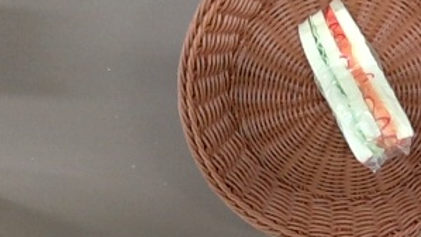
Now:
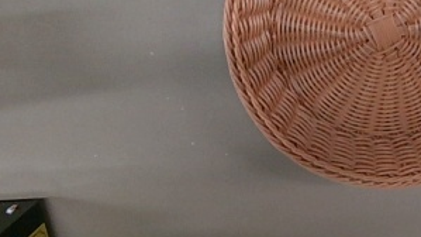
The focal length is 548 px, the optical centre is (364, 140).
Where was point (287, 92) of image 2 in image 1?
[236, 134]
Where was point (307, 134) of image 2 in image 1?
[247, 181]
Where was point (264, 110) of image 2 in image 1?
[206, 149]
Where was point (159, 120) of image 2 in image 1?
[104, 137]
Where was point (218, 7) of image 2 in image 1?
[184, 38]
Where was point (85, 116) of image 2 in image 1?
[29, 118]
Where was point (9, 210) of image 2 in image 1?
out of view
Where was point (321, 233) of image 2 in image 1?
out of view
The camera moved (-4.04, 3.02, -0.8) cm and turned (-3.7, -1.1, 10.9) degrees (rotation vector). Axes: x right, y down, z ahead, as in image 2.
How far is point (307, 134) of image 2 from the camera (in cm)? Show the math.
Same point in image 1: (247, 181)
Lens distortion: small
With the camera's turn undone = (247, 181) rotated by (3.7, 1.1, -10.9) degrees = (265, 166)
Parallax in x = 265 - 307 = -42 px
Pixels from centre = 265 - 364 = -99 px
Depth = (focal length × move right - pixels from centre × move ahead) / parallax = (548 × (-4.04) - (-99) × (-0.8)) / (-42) = (-2213.92 - 79.2) / (-42) = -2293.12 / (-42) = 54.6 cm
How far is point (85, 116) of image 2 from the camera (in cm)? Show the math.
Same point in image 1: (29, 118)
Lens distortion: small
With the camera's turn undone = (29, 118) rotated by (3.7, 1.1, -10.9) degrees = (41, 145)
Parallax in x = 41 - 85 = -44 px
Pixels from centre = 41 - 364 = -323 px
Depth = (focal length × move right - pixels from centre × move ahead) / parallax = (548 × (-4.04) - (-323) × (-0.8)) / (-44) = (-2213.92 - 258.4) / (-44) = -2472.32 / (-44) = 56.2 cm
